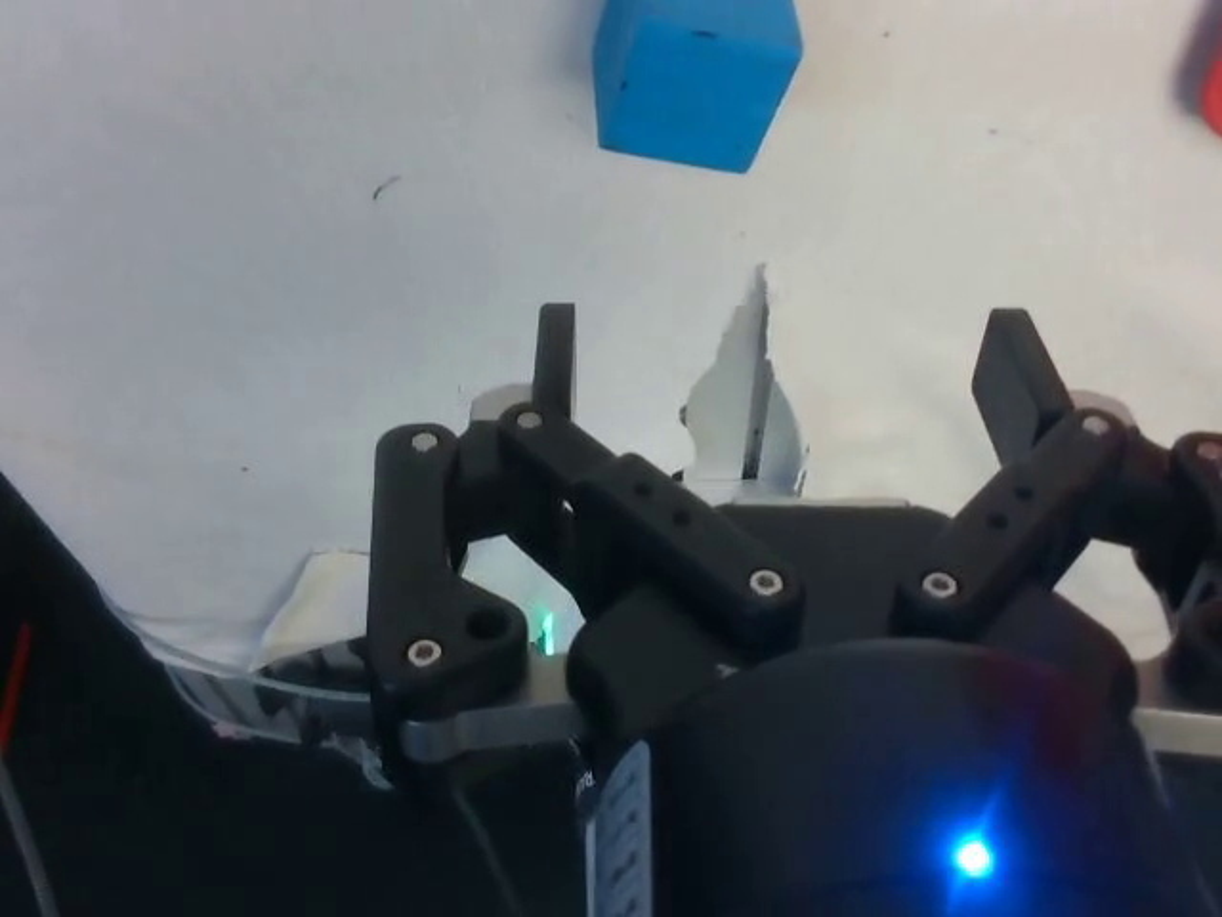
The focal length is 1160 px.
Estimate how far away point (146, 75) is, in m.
0.395
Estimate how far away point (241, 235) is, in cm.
45.8
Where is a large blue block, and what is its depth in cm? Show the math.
Pixel: (694, 75)
Opposite edges: (594, 85), (787, 85)
Size in the image = 787 - 594 = 193 px
True size ~ 6.2 cm
Depth = focal length * true size / size in the image = 1160 * 6.2 / 193 = 37.3 cm
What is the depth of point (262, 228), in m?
0.455
